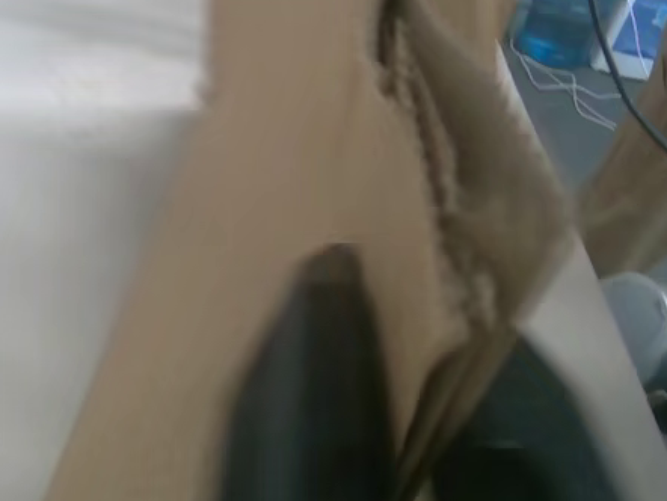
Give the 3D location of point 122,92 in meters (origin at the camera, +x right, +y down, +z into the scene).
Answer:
(-0.096, -0.072, 0.268)

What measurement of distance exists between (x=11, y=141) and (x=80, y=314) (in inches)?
3.79

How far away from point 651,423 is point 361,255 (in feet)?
0.561

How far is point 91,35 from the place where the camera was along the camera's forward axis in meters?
0.299

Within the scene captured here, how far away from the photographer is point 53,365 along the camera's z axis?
171 mm

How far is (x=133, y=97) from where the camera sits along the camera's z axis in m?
0.267

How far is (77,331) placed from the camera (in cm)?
18.0

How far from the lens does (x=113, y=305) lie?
0.612ft

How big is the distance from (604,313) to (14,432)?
22.1 centimetres

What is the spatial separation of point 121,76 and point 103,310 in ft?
0.456

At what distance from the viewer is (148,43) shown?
30.1cm

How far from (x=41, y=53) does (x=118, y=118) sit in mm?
67

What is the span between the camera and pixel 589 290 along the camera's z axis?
0.264 m

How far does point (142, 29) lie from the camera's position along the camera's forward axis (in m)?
0.310

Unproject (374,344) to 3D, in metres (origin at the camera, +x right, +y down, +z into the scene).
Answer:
(0.005, 0.011, 0.068)

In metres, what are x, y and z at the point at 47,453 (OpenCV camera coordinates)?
(-0.074, 0.053, 0.154)

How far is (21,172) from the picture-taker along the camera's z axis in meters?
0.223
